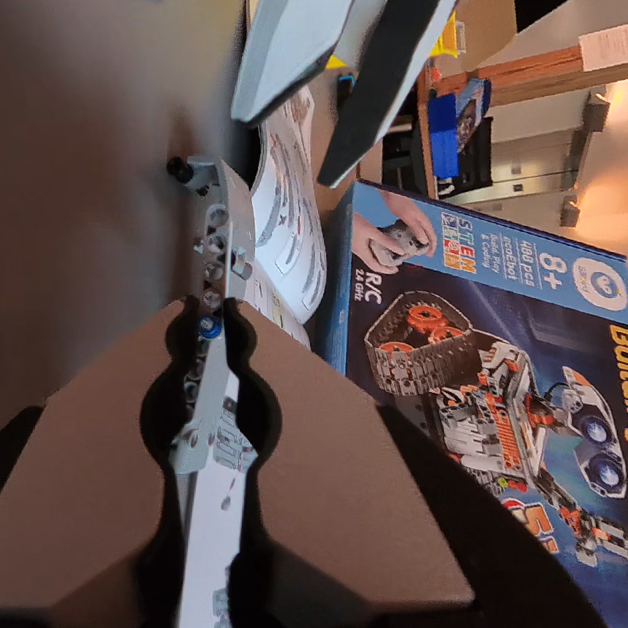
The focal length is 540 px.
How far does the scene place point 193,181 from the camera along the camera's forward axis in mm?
202

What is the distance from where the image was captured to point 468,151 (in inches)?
116.99

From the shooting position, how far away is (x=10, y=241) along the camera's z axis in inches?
4.66

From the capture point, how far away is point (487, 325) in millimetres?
375

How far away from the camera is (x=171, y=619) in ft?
0.557

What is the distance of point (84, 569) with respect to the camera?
6.2cm
